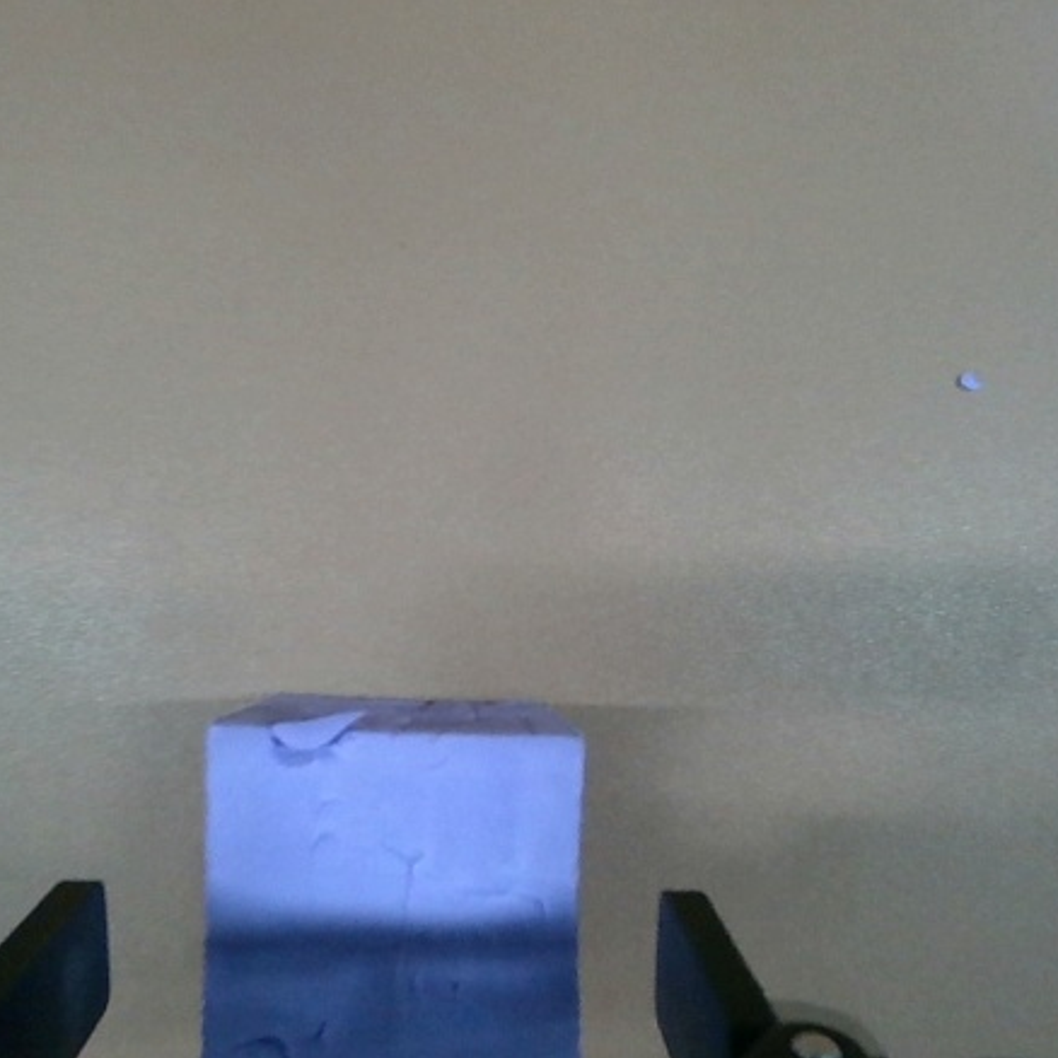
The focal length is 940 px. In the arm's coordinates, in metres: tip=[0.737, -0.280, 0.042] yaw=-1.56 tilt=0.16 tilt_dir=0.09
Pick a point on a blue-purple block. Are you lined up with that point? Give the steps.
Blue-purple block: at (394, 839)
Spot straight below the gripper: (383, 939)
Error right in the image ≈ 0.003 m
Error up in the image ≈ 0.020 m
Image right, in the arm's axes = (cos(yaw), sin(yaw)) = (cos(-1.56), sin(-1.56)) = (0.011, -1.000)
Image up, in the arm's axes = (-sin(yaw), cos(yaw)) = (1.000, 0.011)
Move = error right × image right + error up × image up = 0.003 × (0.011, -1.000) + 0.020 × (1.000, 0.011) = (0.020, -0.003) m
Goal = tip + move = (0.737, -0.280) + (0.020, -0.003) = (0.757, -0.283) m
Length of the move = √(0.020² + (-0.003)²) = 0.02022 m
Lined up (within 0.02 m)? 0.02022 ≥ 0.02, so no
